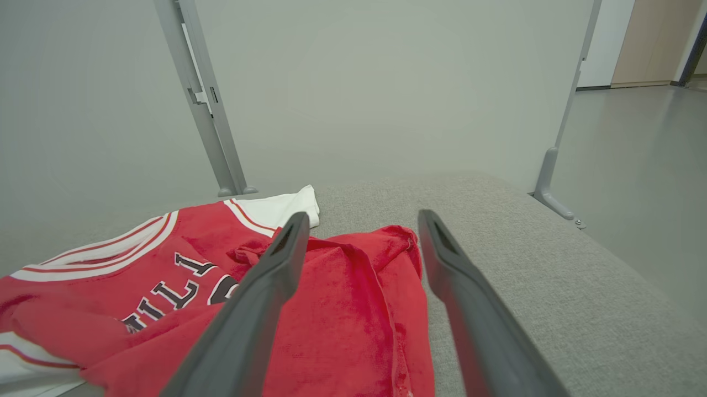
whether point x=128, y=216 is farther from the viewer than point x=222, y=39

no

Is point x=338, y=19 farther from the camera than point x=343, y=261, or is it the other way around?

point x=338, y=19

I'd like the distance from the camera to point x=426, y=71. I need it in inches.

26.5 in

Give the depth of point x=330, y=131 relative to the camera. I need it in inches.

27.8 in

